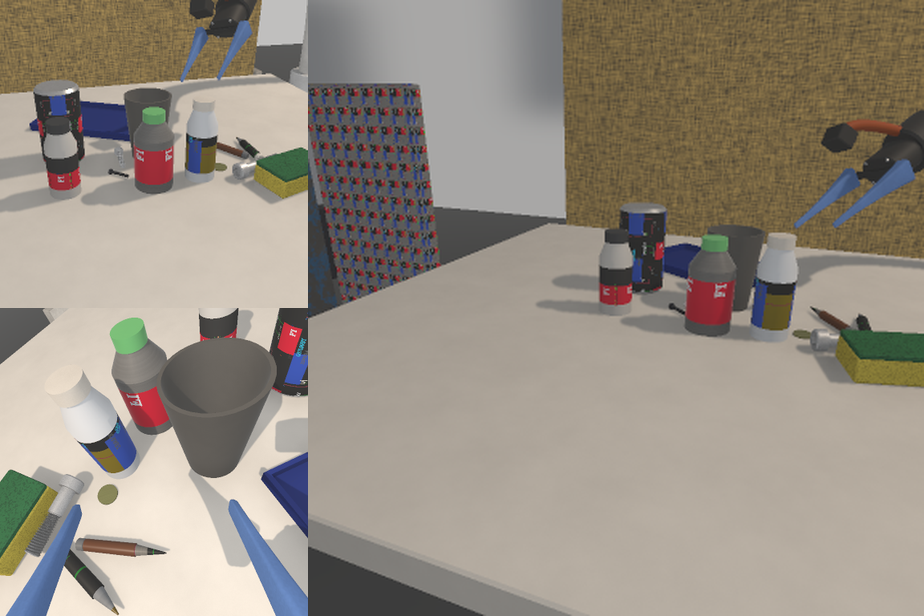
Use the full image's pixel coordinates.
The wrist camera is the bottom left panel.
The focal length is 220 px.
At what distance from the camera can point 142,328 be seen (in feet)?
0.581

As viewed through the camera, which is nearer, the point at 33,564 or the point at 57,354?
the point at 33,564

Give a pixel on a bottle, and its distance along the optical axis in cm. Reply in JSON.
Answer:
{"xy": [93, 421], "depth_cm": 16.9}

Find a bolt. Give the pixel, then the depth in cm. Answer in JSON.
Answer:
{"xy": [55, 512], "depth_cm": 21.9}

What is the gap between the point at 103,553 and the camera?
0.200 metres

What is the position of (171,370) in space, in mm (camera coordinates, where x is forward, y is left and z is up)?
(166, -13, 69)

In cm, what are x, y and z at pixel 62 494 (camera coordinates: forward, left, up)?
(22.7, 9.6, -3.4)

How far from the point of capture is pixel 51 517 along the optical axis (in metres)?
0.219

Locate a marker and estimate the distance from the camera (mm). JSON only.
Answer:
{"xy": [114, 548], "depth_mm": 195}

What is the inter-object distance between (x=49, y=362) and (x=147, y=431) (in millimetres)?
280

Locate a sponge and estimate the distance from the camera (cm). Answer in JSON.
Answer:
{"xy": [5, 525], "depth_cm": 20.9}

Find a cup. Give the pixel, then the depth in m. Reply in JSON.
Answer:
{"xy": [215, 390], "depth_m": 0.193}

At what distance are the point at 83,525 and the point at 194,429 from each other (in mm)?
155

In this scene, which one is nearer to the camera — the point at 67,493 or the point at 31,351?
the point at 67,493

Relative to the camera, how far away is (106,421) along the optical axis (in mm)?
175

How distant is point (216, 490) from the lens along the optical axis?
8.38 inches

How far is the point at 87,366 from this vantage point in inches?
14.55

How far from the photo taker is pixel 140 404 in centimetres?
22.0

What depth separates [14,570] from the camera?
21.8cm

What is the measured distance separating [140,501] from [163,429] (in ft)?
0.287

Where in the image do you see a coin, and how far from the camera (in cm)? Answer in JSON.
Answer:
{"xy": [107, 494], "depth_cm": 23.5}

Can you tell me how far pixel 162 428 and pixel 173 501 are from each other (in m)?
0.086
